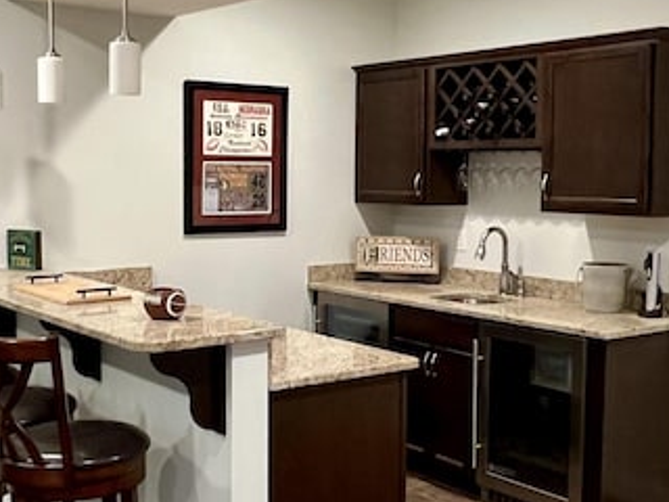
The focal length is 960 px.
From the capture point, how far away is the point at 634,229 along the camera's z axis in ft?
14.5

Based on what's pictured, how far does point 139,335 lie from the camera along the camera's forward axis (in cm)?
258

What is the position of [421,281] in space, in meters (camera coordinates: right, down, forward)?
(0.48, 0.17, 5.33)

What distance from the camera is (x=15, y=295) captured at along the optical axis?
333 centimetres

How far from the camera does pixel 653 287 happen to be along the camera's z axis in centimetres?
416

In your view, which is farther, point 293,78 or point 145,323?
point 293,78

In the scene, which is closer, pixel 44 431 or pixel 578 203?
pixel 44 431

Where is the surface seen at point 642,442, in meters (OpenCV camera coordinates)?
(1.29, 0.80, 4.03)

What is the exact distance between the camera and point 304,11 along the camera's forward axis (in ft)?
17.1

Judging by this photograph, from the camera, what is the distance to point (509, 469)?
168 inches

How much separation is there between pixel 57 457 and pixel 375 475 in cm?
102

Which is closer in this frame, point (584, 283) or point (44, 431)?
point (44, 431)

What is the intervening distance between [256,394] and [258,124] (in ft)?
8.40

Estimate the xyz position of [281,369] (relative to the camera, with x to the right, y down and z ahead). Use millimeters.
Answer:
(-164, 363, 2943)

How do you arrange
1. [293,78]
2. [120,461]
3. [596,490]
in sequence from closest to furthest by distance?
[120,461] < [596,490] < [293,78]

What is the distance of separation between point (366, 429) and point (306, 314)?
2326mm

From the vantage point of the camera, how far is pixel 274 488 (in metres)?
2.85

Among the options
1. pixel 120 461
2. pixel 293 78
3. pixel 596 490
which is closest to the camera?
pixel 120 461

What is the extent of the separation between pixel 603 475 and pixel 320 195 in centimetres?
225

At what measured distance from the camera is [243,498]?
108 inches

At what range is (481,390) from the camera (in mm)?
4339

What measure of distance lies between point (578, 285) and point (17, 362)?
116 inches

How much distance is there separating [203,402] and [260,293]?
7.95 ft
